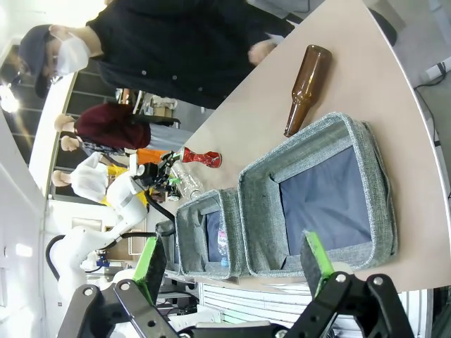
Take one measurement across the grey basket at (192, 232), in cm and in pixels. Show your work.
Actual size ≈ 22.9 cm
Edges: (203, 193), (215, 278)
Size in the image = √((215 - 203)² + (278 - 193)²) = 86 px
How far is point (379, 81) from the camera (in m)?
0.36
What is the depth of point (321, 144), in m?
0.43
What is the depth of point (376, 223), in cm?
27.9
